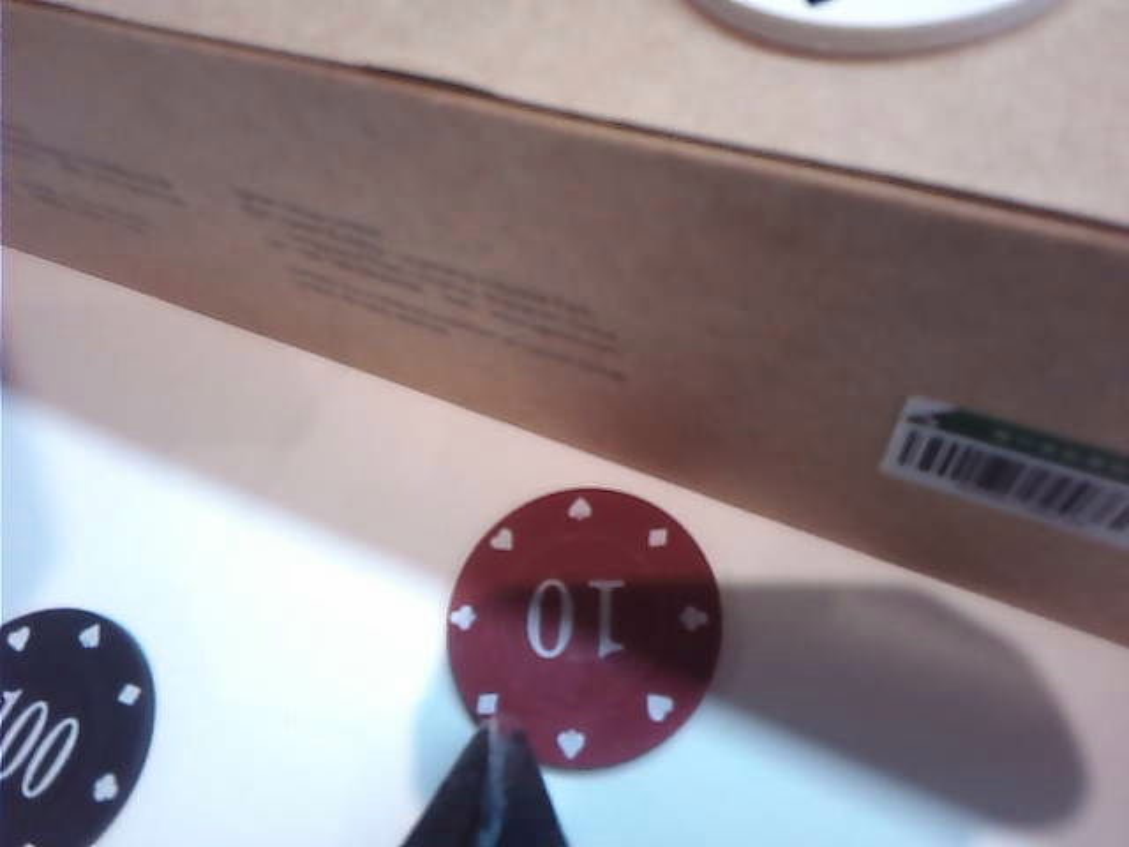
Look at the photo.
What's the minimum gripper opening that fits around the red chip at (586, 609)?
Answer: It's about 38 millimeters across.
